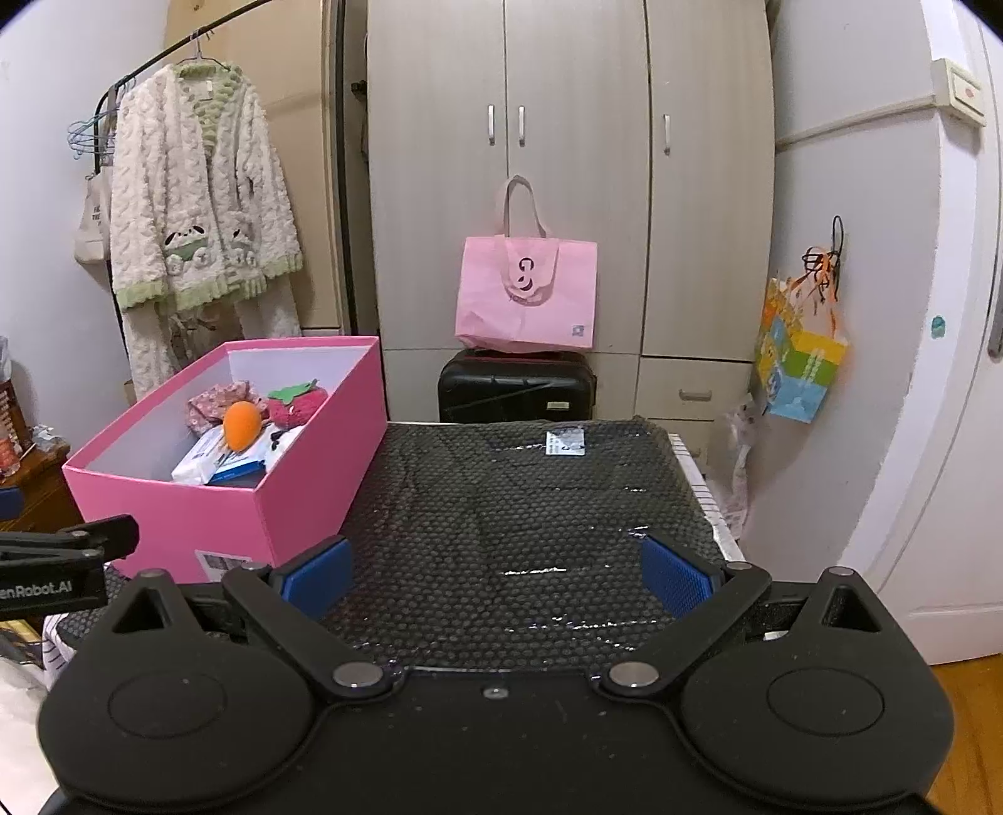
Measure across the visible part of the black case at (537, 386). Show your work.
Actual span ≈ 35.7 cm
Opposite edges: (438, 386), (595, 386)
Span in pixels = 595 - 438 = 157 px
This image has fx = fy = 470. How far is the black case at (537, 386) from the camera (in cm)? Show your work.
Depth = focal length · actual span / span in pixels = 470 · 35.7 / 157 = 106.9 cm
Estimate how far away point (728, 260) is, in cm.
105.8
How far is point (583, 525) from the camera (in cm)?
38.1
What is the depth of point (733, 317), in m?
1.130
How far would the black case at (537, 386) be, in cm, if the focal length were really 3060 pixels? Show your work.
Depth = focal length · actual span / span in pixels = 3060 · 35.7 / 157 = 695.8 cm
